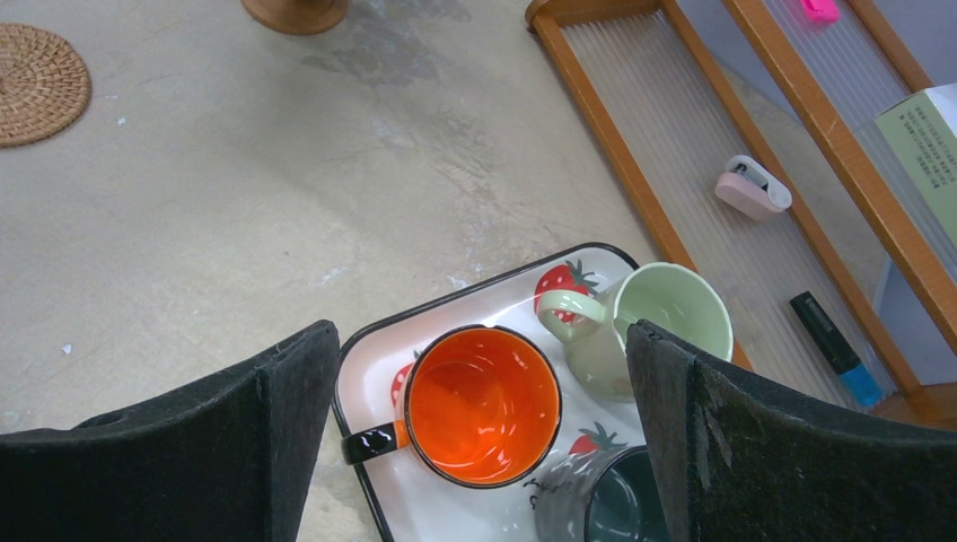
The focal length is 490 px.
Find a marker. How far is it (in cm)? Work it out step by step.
Location: (835, 349)
Opposite edges: (797, 297), (875, 403)
Apparent span = sqrt((875 - 797)**2 + (403 - 297)**2) = 132 px
Real span ~ 10.6 cm
Distance = focal length * real span / apparent span = 490 * 10.6 / 132 = 39.3 cm
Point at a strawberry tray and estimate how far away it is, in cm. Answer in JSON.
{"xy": [427, 508], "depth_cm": 31.9}
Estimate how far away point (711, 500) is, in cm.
9.4
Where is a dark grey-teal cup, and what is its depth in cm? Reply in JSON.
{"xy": [613, 510], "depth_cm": 34.9}
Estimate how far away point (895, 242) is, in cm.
29.8
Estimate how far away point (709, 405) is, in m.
0.095
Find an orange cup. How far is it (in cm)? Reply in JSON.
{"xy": [480, 395], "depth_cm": 33.9}
